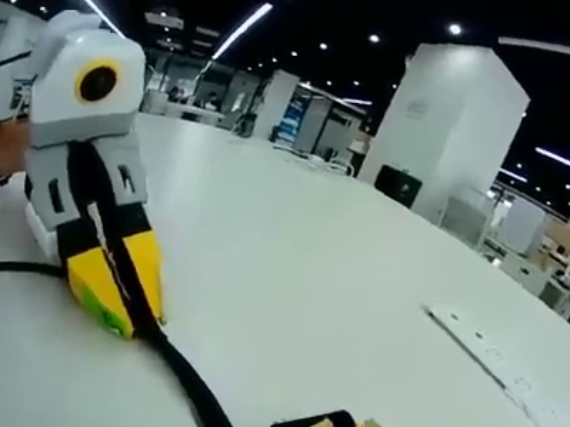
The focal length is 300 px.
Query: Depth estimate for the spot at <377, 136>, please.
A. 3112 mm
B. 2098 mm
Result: A.
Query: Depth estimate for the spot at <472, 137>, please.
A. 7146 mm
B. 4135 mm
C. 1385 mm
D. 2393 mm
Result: D.
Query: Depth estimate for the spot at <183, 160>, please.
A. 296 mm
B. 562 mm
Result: B.
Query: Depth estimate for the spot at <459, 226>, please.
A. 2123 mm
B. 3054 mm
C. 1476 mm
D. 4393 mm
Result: A.
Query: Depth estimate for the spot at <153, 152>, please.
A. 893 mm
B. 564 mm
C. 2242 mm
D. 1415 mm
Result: B.
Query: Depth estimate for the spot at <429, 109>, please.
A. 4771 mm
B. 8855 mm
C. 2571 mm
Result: C.
